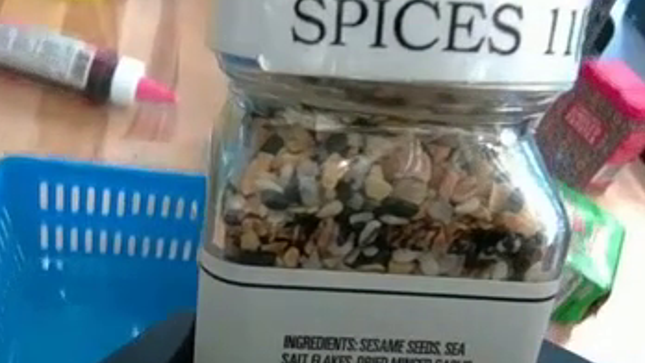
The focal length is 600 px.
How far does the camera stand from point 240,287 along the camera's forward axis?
6.7 cm

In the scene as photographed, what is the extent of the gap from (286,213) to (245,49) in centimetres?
1.8

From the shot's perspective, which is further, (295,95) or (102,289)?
(102,289)

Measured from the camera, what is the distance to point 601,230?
0.39 metres

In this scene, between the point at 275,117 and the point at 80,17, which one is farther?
the point at 80,17

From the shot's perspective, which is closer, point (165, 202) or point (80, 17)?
point (165, 202)

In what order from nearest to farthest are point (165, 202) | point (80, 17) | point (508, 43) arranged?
point (508, 43) < point (165, 202) < point (80, 17)

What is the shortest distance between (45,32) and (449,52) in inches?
14.88

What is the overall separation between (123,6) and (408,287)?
48.8cm

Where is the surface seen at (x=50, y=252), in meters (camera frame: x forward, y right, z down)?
(0.292, -0.136, 0.036)

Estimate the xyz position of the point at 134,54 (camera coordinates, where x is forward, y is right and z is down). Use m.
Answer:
(0.451, -0.141, -0.094)

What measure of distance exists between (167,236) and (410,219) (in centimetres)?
25.3

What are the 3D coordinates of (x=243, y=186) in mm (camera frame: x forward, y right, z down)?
(67, -9, 1)

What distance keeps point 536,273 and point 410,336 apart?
1.6 centimetres

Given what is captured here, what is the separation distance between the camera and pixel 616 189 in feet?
1.66

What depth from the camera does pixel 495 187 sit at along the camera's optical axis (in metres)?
0.07

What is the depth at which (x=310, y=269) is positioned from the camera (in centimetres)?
6.7

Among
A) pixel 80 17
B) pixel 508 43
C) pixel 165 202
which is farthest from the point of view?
pixel 80 17

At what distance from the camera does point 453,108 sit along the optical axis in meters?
0.07

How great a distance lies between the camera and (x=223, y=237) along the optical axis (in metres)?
0.07

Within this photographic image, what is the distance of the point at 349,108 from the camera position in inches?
2.60

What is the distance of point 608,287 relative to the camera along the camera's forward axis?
1.156ft
